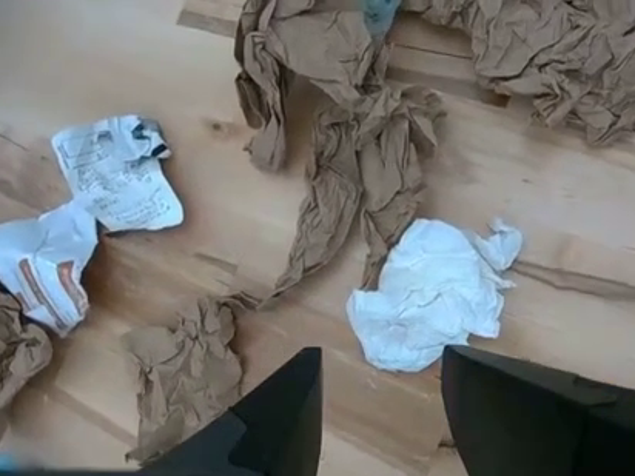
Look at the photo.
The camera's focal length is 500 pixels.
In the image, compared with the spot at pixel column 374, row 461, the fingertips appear higher.
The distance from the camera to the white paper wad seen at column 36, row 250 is 28.1 cm.
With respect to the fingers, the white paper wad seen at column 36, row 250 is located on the left.
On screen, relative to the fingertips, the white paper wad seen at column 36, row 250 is higher.
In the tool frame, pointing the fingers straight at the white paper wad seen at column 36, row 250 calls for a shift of 18.0 cm left and 2.8 cm down.
